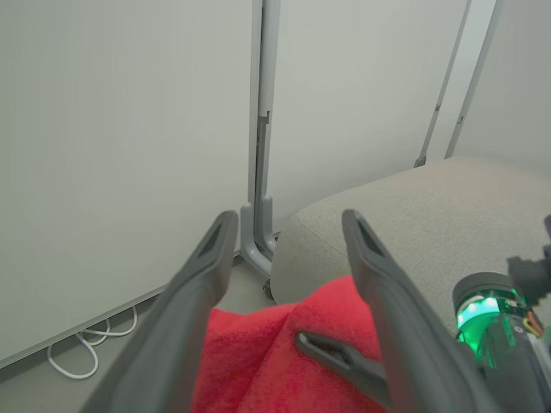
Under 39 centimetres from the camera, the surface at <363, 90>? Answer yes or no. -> no
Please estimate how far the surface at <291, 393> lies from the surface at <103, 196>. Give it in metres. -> 0.570 metres
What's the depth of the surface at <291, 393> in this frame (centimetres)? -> 13.4 centimetres
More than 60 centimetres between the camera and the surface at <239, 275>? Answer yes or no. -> yes
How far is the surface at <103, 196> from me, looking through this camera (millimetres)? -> 574 millimetres
